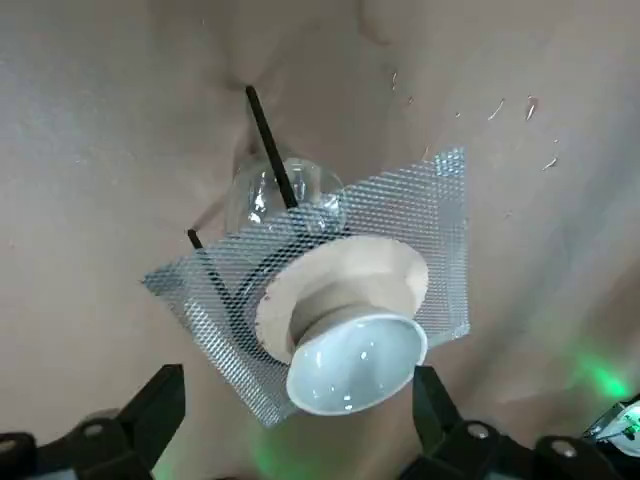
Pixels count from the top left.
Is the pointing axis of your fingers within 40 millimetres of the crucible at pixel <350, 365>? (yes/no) Yes.
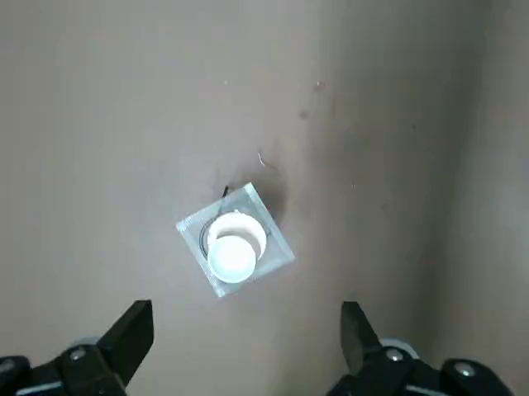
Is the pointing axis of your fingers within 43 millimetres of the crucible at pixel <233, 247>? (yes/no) No.
